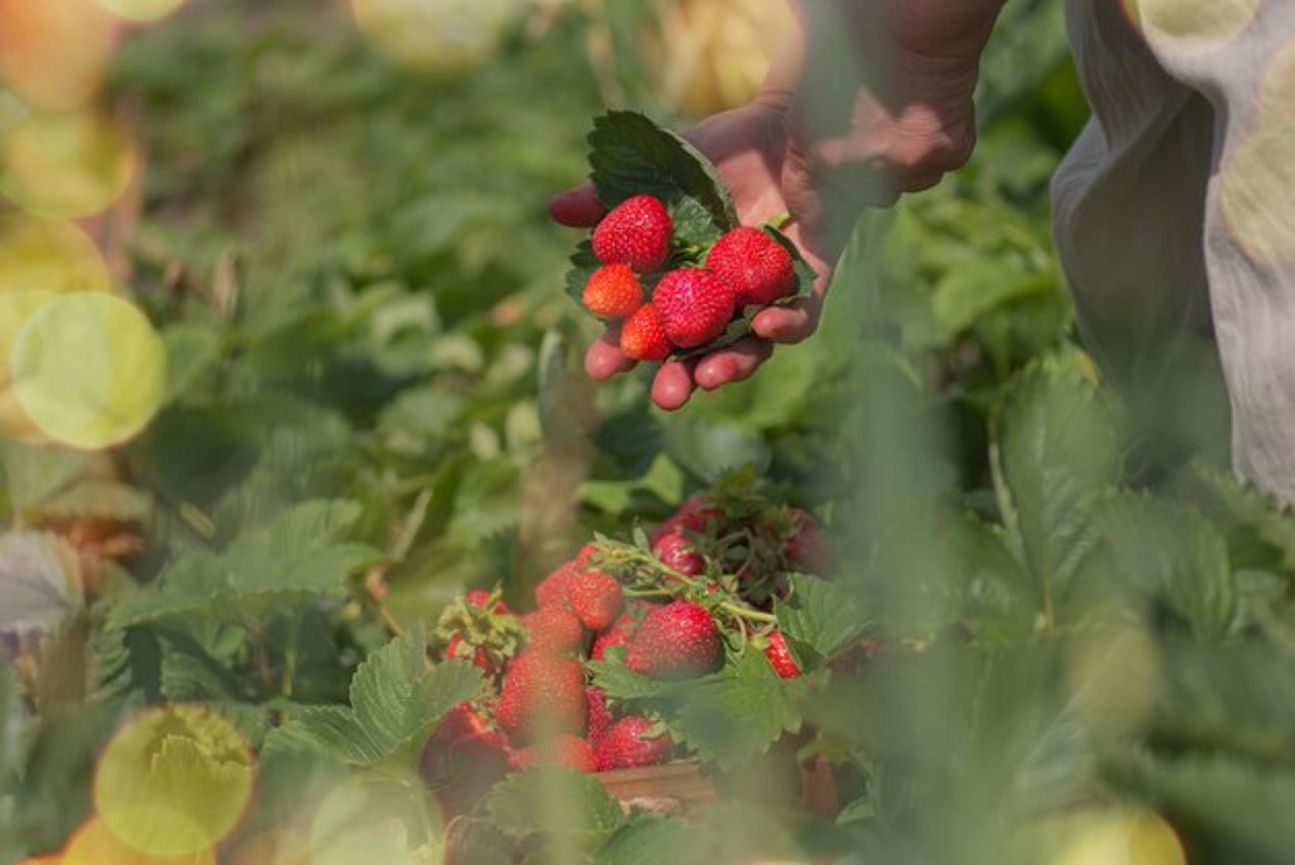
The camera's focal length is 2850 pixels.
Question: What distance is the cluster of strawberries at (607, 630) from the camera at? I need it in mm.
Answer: 1156 millimetres

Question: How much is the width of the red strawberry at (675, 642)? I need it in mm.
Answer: 29 millimetres

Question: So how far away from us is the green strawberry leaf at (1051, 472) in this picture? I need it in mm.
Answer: 1159 millimetres

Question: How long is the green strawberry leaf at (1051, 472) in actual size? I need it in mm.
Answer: 106 millimetres

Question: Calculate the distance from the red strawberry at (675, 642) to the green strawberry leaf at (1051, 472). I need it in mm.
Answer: 179 millimetres

